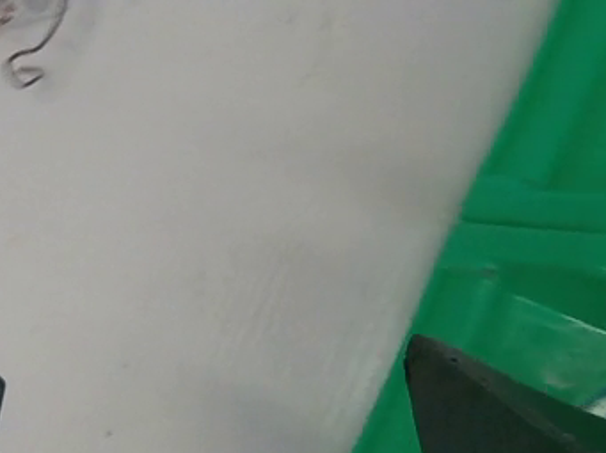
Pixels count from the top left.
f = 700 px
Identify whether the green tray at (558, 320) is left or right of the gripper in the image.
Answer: right
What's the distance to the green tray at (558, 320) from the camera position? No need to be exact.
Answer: 23cm
